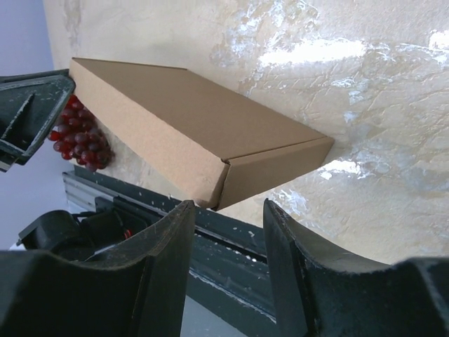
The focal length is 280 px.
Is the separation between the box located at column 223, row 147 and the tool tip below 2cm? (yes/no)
no
